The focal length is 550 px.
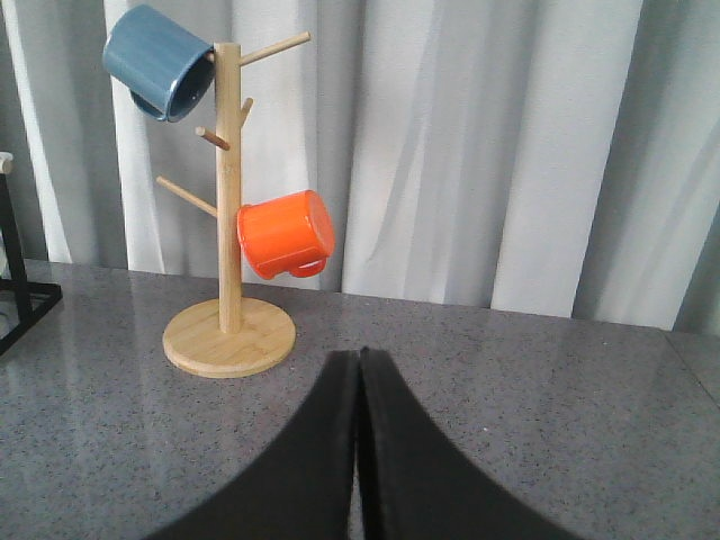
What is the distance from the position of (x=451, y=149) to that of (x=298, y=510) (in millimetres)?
566

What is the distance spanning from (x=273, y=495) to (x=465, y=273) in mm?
635

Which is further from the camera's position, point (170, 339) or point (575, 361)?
point (575, 361)

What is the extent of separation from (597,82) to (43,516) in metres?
0.58

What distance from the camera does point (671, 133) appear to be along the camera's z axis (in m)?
0.57

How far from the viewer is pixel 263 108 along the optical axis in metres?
0.59

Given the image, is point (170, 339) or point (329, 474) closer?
point (329, 474)

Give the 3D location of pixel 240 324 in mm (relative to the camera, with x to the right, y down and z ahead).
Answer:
(-120, 70, 575)

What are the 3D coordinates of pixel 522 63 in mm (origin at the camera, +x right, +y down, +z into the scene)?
(169, -197, 568)

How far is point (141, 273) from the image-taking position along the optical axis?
686 millimetres

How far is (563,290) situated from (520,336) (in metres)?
0.08

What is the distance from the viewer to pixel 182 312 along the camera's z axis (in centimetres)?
59.8

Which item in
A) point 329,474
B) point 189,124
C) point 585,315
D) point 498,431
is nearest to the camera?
point 329,474

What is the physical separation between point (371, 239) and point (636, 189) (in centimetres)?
29.4

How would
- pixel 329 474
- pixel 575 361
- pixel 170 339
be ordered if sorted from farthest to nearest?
1. pixel 575 361
2. pixel 170 339
3. pixel 329 474

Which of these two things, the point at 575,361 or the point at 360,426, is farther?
the point at 575,361

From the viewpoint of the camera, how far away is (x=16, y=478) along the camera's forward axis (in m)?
0.40

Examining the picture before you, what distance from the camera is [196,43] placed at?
450 millimetres

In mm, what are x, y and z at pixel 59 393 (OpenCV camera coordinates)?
(-260, 119, 489)

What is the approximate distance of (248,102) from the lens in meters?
0.53

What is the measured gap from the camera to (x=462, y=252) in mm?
666

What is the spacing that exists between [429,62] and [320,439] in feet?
1.71

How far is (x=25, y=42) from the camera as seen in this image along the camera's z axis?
0.57 meters
